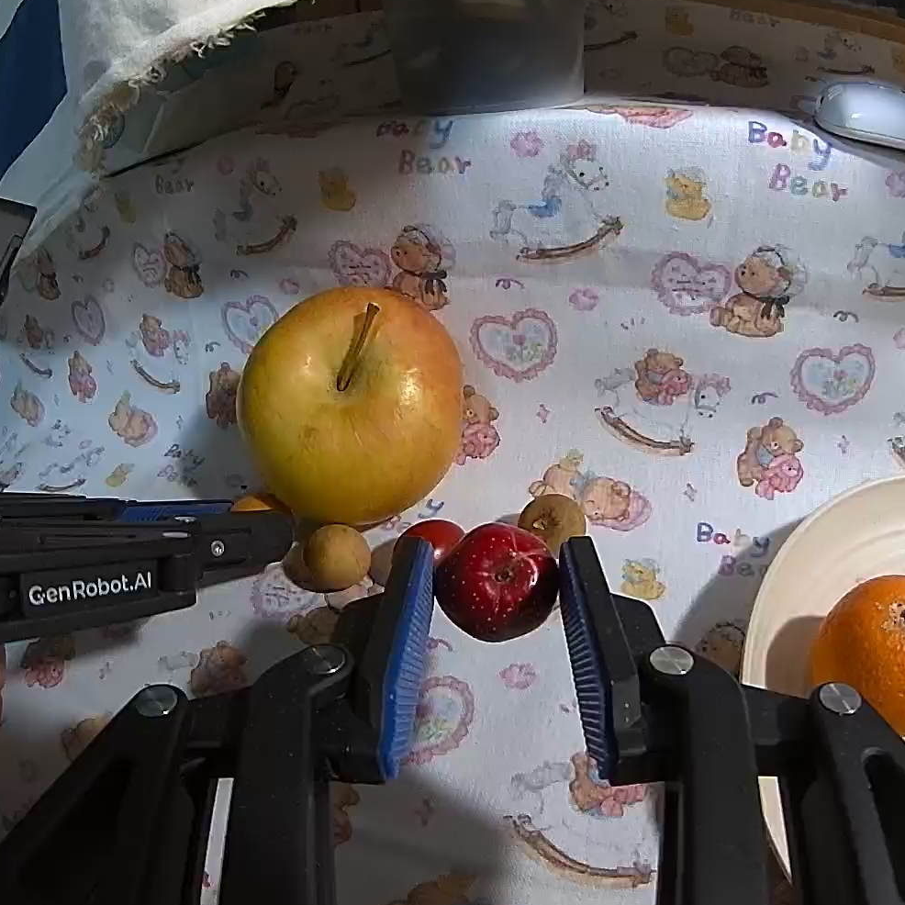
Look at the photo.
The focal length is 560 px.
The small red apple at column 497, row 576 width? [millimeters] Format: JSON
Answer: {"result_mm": 26}
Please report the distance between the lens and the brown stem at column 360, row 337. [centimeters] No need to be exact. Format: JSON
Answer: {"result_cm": 18}
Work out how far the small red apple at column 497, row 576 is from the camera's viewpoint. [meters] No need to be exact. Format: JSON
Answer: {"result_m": 0.11}
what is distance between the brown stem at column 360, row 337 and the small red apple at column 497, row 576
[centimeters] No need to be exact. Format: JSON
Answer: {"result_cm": 10}
